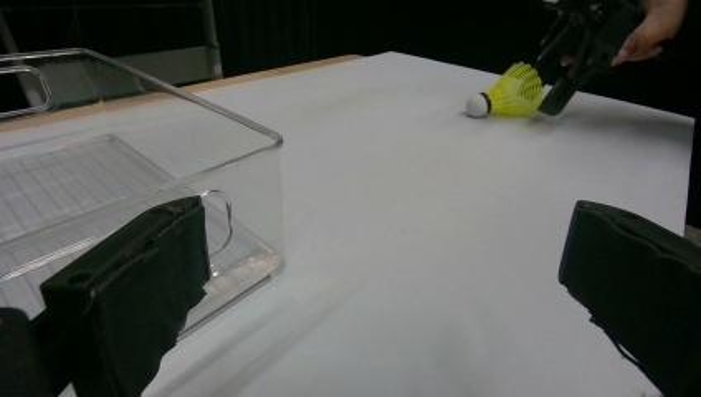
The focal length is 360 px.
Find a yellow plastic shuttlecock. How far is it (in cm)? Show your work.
Location: (511, 91)
Edge pixels: (494, 82), (520, 117)
Apparent size = sqrt((520 - 494)^2 + (117 - 82)^2) = 44 px
True size ≈ 5.5 cm
Depth = focal length * true size / apparent size = 360 * 5.5 / 44 = 45.0 cm
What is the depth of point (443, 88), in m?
0.52
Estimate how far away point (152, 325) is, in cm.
6.5
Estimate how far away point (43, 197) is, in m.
0.25
